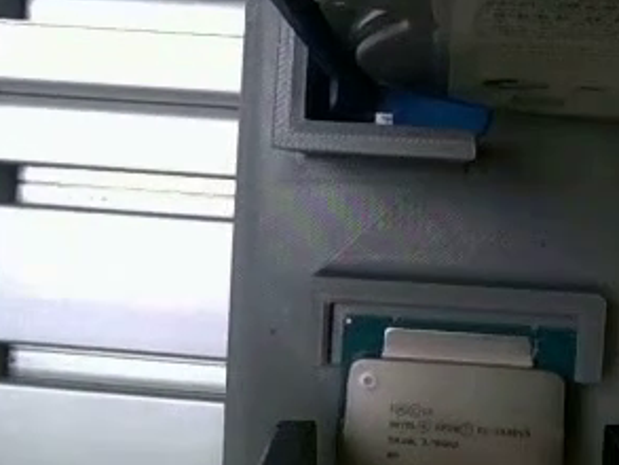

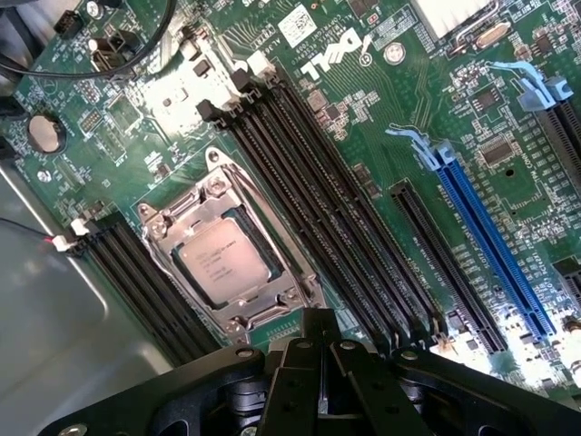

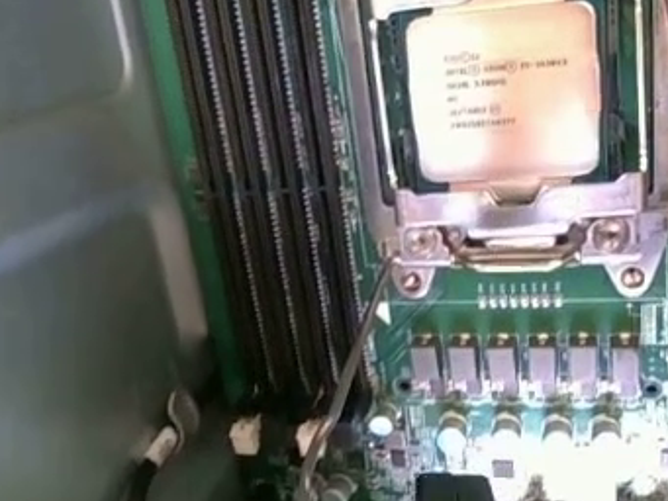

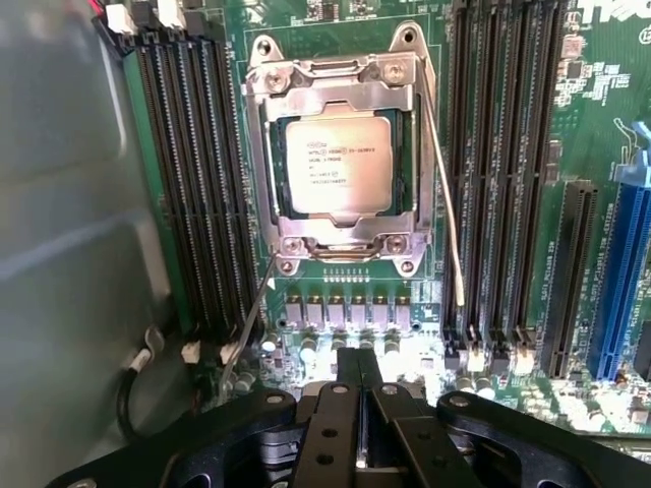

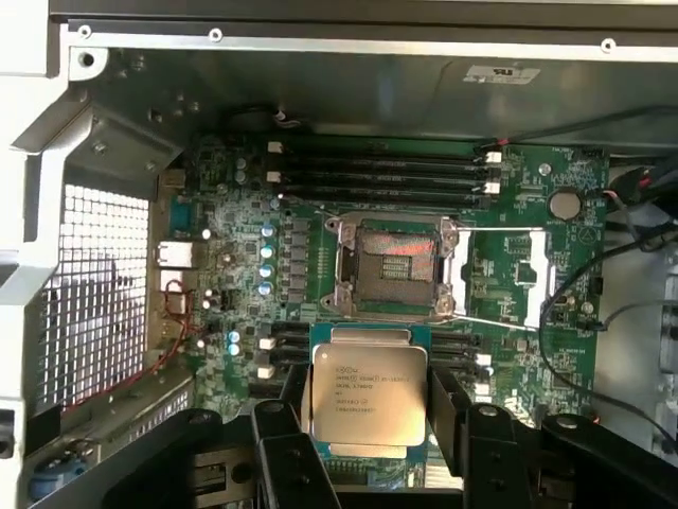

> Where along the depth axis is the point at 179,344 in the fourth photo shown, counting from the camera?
217 millimeters
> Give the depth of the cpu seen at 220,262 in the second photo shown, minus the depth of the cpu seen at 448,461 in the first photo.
37 millimeters
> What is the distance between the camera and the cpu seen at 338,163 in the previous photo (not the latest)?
164 millimeters
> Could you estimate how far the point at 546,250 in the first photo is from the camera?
163 millimeters
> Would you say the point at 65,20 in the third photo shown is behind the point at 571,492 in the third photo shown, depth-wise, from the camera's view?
no
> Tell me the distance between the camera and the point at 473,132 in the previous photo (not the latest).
157 millimeters
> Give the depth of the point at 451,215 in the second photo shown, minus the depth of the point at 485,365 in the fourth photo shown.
-40 millimeters
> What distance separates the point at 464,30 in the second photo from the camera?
126 millimeters
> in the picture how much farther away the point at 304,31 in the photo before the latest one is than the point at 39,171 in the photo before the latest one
23 millimeters
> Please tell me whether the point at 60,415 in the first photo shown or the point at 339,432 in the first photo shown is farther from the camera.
the point at 60,415 in the first photo shown
